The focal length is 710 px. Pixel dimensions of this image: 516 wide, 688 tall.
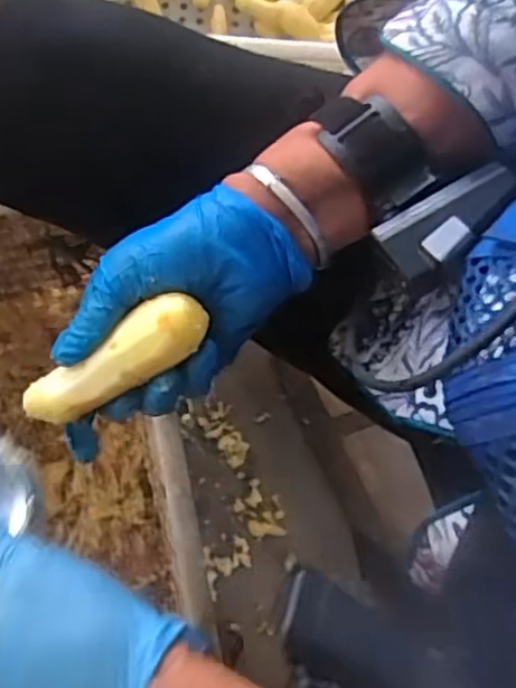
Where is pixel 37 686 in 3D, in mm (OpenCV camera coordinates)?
(-90, 132, 303)

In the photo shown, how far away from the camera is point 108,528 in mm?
685

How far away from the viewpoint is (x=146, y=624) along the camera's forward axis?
312mm

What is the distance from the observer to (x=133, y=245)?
33.3 centimetres

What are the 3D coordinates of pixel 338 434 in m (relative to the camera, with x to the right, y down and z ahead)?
(0.070, 0.080, 0.757)

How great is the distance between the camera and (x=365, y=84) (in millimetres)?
350

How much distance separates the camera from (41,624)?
0.994 ft

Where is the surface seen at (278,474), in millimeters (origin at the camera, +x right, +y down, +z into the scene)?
(11, 119, 749)

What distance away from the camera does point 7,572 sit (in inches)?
12.27

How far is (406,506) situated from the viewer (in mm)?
743

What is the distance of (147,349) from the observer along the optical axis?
0.33m

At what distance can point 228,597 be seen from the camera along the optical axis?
0.74 meters
